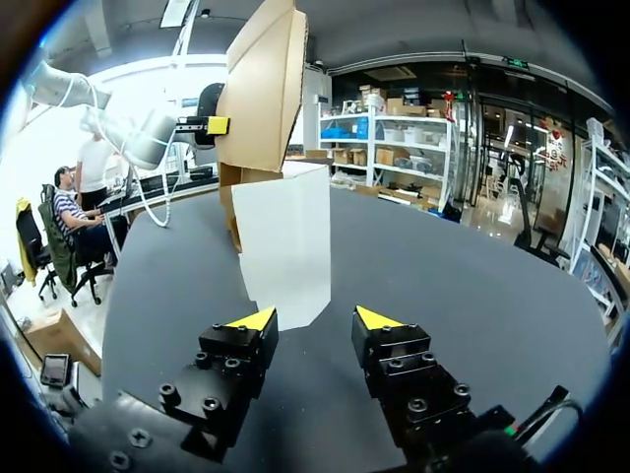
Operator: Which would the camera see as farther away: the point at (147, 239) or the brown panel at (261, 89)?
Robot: the point at (147, 239)
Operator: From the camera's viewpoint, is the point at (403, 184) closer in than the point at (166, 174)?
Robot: no
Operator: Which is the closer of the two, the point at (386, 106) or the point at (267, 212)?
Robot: the point at (267, 212)
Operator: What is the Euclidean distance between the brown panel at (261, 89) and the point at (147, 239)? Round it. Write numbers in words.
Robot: thirty-nine centimetres
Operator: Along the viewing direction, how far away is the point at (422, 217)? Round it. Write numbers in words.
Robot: forty-nine centimetres
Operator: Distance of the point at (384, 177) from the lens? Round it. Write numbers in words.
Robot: two hundred ninety-seven centimetres
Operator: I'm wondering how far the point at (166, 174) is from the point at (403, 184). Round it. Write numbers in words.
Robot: two hundred ninety-one centimetres
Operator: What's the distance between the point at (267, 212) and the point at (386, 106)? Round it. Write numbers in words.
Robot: three hundred eight centimetres
